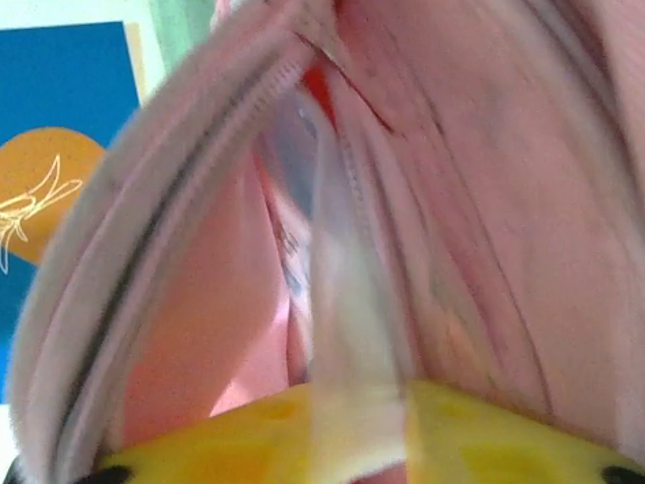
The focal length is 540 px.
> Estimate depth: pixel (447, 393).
8.5 cm
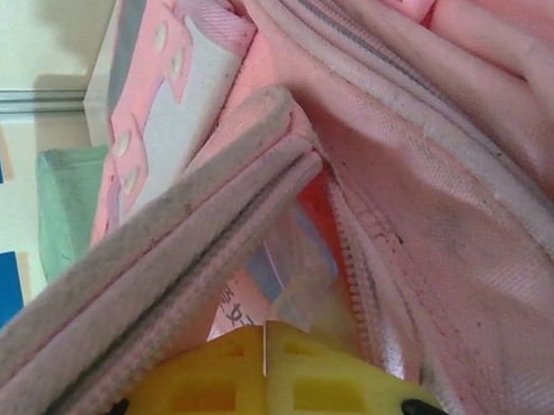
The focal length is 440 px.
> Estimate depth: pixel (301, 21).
11.7 cm
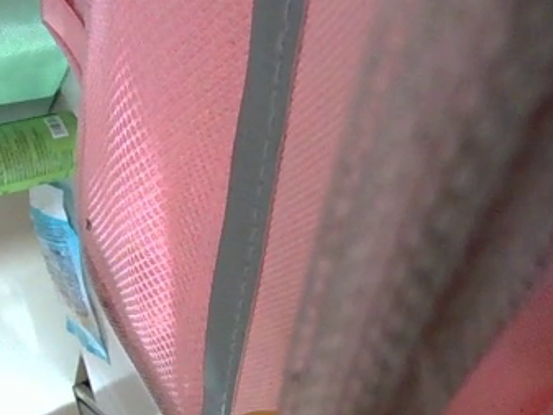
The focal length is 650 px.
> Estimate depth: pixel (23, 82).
45.3 cm
